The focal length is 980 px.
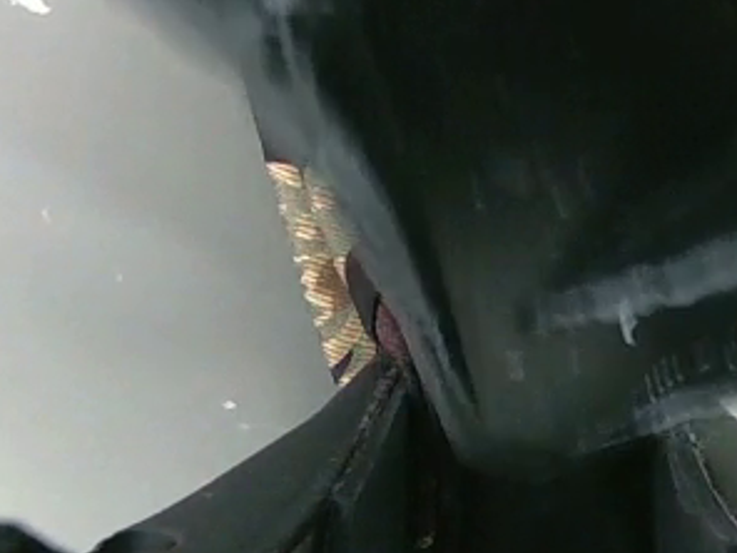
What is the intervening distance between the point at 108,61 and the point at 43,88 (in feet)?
0.036

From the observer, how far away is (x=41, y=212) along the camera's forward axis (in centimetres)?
15.9

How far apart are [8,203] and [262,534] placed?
0.319ft

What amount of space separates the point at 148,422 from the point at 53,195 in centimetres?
3.8

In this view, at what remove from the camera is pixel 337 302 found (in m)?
0.149

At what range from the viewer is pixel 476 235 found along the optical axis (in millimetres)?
79

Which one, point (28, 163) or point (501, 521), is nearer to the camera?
point (501, 521)

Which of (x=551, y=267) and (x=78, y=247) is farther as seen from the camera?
(x=78, y=247)

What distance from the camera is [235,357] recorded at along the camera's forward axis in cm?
15.8

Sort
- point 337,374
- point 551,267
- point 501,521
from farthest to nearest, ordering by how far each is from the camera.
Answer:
point 337,374 > point 501,521 > point 551,267

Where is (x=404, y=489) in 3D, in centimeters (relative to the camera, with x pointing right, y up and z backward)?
(0.5, -2.6, -12.1)

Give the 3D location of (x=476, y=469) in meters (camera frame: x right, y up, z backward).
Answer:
(0.013, -0.023, -0.117)

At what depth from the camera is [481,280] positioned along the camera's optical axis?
0.268 feet

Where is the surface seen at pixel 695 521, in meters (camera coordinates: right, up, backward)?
(0.030, -0.022, -0.085)

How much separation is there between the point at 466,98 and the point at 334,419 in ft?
0.162

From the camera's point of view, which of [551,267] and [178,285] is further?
[178,285]

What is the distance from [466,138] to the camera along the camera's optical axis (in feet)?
0.248

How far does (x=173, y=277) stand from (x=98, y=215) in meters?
0.015

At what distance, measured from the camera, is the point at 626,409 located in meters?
0.091

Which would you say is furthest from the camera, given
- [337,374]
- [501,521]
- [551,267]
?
[337,374]

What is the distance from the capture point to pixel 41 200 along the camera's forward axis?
0.520ft

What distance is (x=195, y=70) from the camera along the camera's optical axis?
5.96 inches
